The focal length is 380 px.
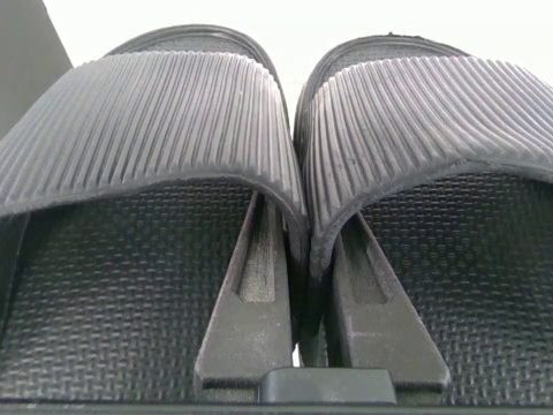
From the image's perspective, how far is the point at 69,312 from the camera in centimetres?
11.1

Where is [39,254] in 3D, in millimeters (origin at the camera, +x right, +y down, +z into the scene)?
(-75, 15, 118)

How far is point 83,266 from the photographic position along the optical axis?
11.7cm

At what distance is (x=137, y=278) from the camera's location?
0.383 ft

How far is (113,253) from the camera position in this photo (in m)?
0.12

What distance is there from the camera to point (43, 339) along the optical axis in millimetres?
108

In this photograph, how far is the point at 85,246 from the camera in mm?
120

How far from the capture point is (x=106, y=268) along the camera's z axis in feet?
0.39

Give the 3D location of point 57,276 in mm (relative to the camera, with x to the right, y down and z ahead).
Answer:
(-68, 21, 116)

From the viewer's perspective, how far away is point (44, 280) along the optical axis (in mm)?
115

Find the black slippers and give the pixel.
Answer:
(173,127)
